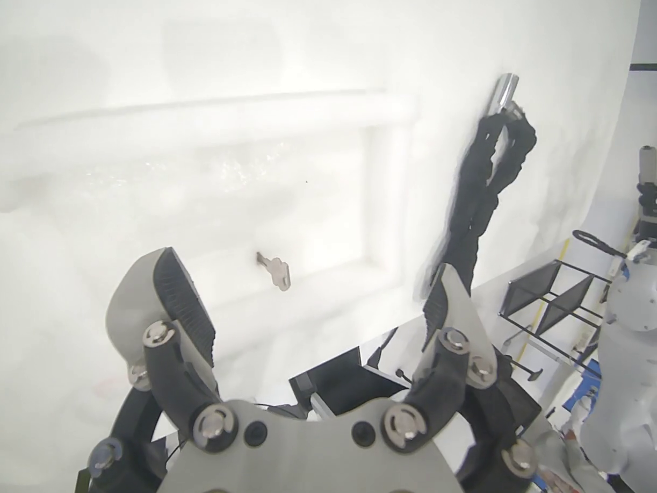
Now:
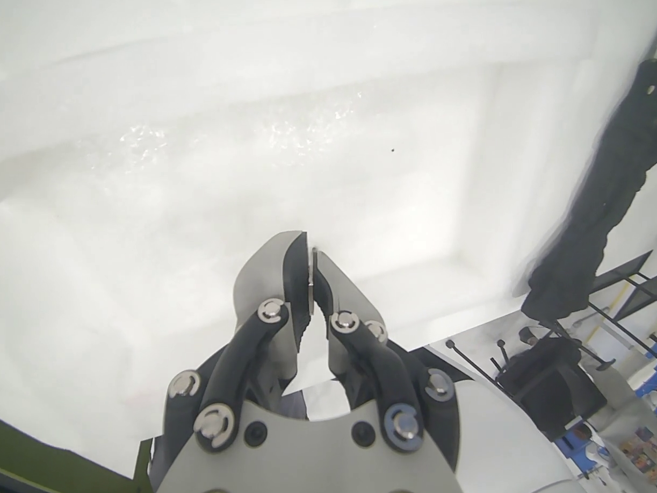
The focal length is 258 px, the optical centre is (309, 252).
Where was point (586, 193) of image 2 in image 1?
[455, 213]
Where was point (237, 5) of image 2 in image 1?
[191, 84]
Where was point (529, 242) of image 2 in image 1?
[421, 252]
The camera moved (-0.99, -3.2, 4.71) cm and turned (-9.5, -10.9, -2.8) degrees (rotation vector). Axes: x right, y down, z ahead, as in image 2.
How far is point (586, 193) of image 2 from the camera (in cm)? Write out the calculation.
Match in image 1: (455, 213)
Lens distortion: too large to triangulate
Depth by eye: about 20.2 cm
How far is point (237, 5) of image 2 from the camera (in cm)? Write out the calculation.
Match in image 1: (191, 84)
Lens distortion: too large to triangulate
Depth by eye: about 9.7 cm
